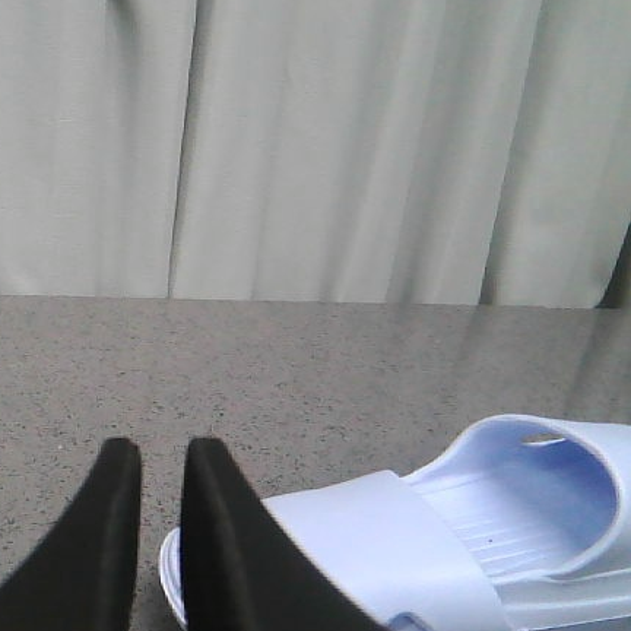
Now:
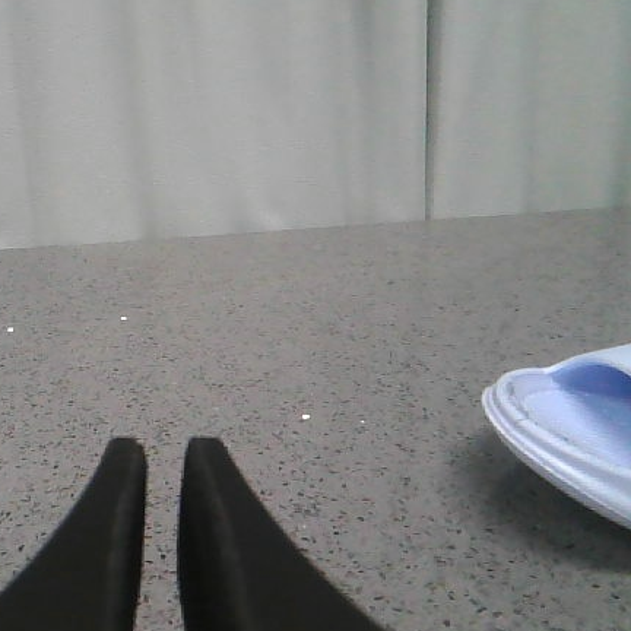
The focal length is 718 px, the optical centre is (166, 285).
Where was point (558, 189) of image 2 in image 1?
[279, 280]
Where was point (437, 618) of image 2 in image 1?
out of view
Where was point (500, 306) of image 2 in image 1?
[209, 408]
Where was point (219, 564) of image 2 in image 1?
on the gripper
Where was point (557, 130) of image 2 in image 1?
[282, 230]
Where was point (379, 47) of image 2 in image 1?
[138, 138]
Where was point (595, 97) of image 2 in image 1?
[314, 206]
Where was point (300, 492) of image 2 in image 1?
out of view
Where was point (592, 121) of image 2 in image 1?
[310, 226]
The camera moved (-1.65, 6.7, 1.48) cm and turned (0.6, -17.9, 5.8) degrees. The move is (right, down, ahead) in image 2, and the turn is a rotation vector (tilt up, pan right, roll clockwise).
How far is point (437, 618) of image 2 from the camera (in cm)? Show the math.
Match in image 1: out of view, so can't triangulate
Depth by eye ≈ 22.0 cm
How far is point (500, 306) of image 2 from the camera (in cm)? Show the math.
Match in image 1: (209, 408)
Lens distortion: small
Without the rotation = (209, 408) rotated by (-0.6, 17.9, -5.8) degrees = (460, 408)
Disparity in y = 408 - 306 = 102 px
Pixels from centre = 408 - 285 = 123 px
Depth = (focal length × move down - pixels from centre × move ahead) / disparity = (718 × 6.7 - 123 × 1.48) / 102 = (4810.6 - 182.04) / 102 = 4628.56 / 102 = 45.4 cm
